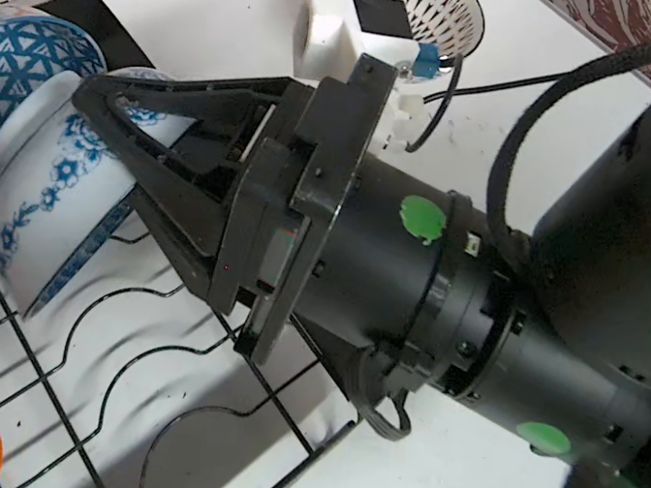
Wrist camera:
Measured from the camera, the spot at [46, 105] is 238 mm away.
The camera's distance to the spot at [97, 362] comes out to 337 mm.
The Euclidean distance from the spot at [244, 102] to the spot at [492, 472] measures 255 mm.
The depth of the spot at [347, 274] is 207 mm.
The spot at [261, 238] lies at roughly 194 mm from the camera.
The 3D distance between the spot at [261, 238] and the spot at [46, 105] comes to 110 mm.
